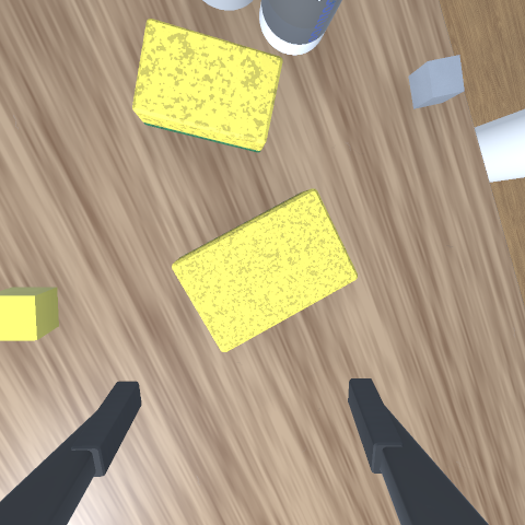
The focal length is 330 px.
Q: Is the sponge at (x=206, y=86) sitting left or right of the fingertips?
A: left
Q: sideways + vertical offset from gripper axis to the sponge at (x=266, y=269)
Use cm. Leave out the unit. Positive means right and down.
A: (0.8, -1.2)
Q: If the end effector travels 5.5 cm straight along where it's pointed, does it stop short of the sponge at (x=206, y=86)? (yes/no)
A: yes
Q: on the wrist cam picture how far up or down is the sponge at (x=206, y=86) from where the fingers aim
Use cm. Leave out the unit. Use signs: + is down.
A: -12.8
